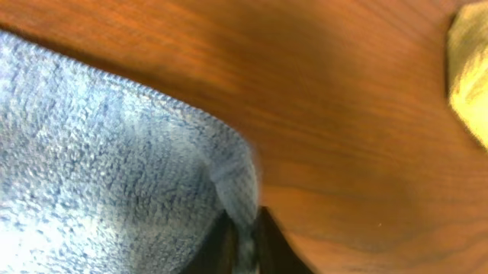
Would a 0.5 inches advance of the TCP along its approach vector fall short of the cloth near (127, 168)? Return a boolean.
true
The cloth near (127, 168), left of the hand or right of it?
left
